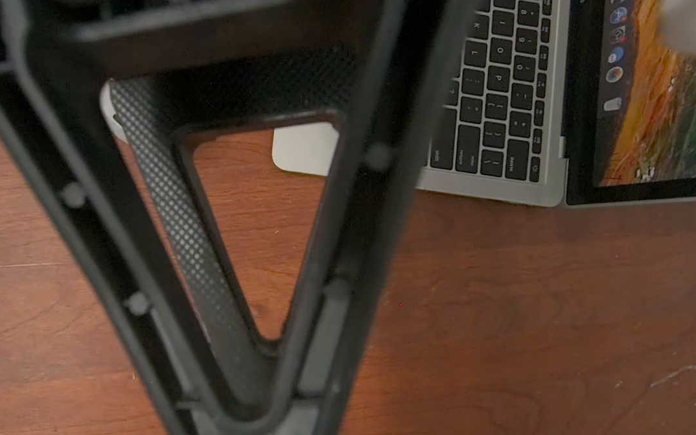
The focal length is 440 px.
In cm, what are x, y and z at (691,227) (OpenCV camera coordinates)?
(25.4, 1.0, 41.4)

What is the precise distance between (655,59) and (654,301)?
6.78 inches

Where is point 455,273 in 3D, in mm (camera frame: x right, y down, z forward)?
(73, 39, 344)

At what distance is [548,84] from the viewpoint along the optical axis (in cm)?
36.8

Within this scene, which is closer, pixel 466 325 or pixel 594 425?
pixel 466 325

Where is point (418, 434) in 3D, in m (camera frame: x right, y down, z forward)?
(0.047, 0.147, 0.330)

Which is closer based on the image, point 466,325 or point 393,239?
point 393,239

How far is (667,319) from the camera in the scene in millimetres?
404

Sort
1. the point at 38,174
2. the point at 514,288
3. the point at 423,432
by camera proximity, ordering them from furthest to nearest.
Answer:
the point at 514,288, the point at 423,432, the point at 38,174

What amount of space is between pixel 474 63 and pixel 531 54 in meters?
0.044

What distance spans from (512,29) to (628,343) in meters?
0.238

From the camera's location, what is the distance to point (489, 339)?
1.154ft

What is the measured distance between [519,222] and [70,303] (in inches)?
12.78

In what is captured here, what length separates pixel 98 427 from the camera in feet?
0.833

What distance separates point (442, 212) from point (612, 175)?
0.106 meters

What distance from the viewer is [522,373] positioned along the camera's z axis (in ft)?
1.181

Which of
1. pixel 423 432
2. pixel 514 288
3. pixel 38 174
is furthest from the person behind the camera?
pixel 514 288

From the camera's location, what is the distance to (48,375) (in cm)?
24.5

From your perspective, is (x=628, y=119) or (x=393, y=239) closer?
(x=393, y=239)

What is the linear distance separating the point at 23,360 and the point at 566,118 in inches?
16.32

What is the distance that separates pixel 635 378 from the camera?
1.288ft

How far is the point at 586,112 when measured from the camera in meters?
0.364

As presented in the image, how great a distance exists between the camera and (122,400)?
26.0cm
